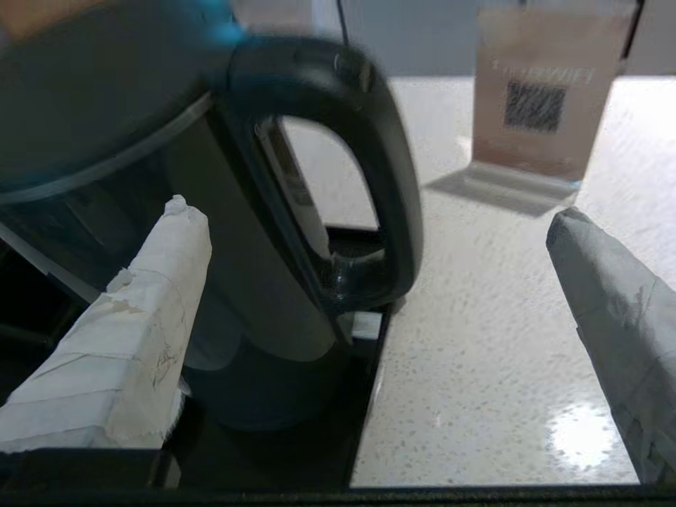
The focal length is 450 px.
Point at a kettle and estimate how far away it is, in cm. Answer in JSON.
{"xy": [117, 115], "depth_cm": 15.4}
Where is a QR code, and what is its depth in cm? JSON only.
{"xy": [534, 99], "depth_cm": 35.9}
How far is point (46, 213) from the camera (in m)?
0.161
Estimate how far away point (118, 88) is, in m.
0.165
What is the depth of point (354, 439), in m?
0.301
